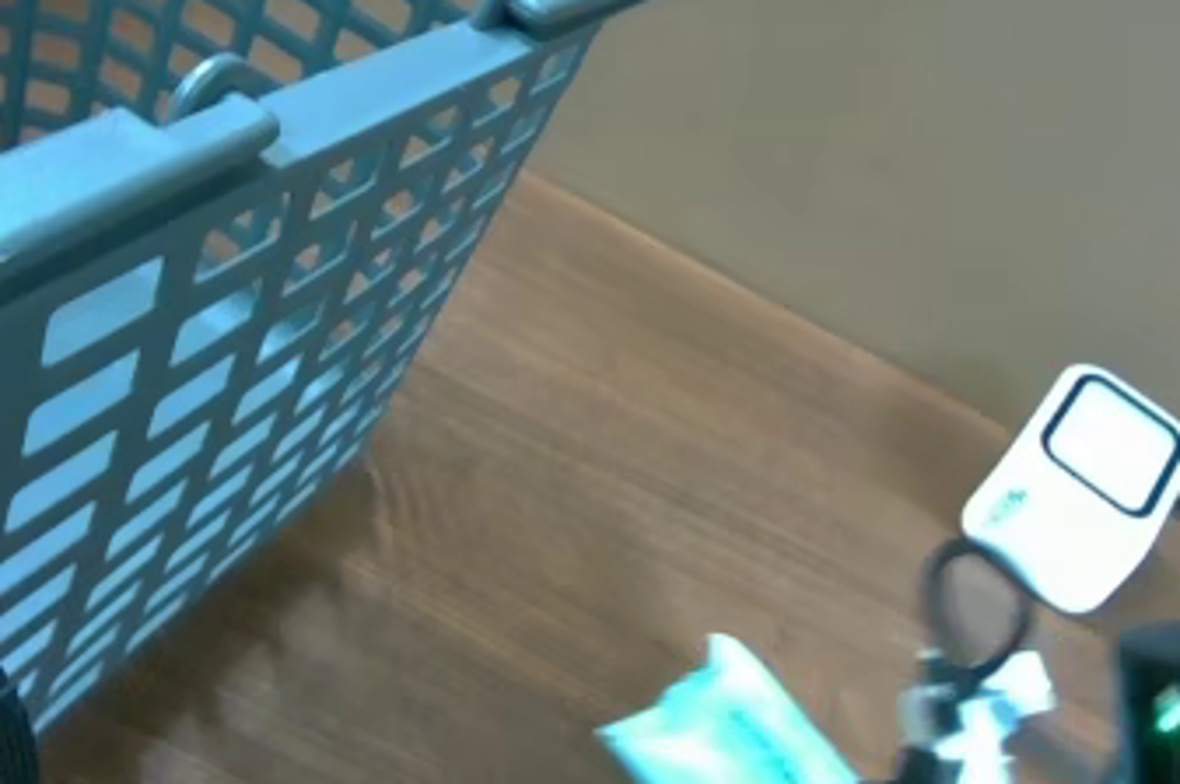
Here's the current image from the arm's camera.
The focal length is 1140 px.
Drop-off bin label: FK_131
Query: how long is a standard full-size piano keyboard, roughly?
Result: A full 88-key piano keyboard is about 1.2 metres long.
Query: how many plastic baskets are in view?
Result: Just one
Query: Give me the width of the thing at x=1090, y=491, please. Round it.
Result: Probably around 9 cm.
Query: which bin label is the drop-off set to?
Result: FK_131
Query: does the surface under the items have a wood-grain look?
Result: Yes, it's brown with visible wood grain.
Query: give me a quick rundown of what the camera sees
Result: A blue-grey lattice basket stands on a brown wood-look surface, with a white rounded device, a black ring and a pale teal packet off to the right.
